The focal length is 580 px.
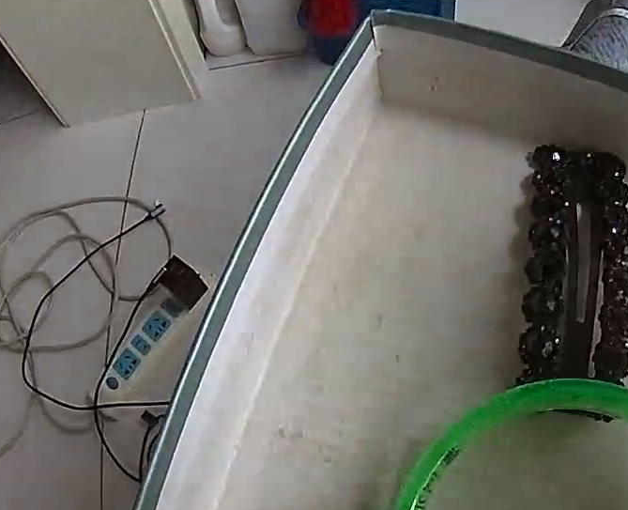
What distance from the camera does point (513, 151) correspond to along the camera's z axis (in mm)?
162

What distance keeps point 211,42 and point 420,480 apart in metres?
1.000

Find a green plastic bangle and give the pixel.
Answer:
(550, 395)

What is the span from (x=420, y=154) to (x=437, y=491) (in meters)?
0.095

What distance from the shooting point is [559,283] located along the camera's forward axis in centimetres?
13.5

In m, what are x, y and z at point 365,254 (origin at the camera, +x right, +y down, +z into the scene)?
(0.014, 0.000, 0.156)

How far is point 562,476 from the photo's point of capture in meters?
0.119

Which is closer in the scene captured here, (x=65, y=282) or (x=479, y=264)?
(x=479, y=264)

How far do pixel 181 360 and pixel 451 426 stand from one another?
67.3 centimetres

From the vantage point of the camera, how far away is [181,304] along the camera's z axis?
799 millimetres

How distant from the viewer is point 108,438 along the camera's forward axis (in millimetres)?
735

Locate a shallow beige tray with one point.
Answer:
(306, 273)

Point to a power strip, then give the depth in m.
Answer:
(146, 348), 0.779 m

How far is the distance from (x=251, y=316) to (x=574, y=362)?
0.251 ft

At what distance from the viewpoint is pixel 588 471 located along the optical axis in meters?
0.119

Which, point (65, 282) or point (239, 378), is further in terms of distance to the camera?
point (65, 282)

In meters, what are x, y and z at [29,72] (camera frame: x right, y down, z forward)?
(-0.486, -0.331, 0.875)

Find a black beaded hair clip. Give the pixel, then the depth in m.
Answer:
(578, 273), 0.136 m

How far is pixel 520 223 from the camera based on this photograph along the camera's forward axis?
15.2cm

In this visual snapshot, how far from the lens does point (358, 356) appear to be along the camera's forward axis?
14.3 cm

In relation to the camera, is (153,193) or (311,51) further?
(311,51)
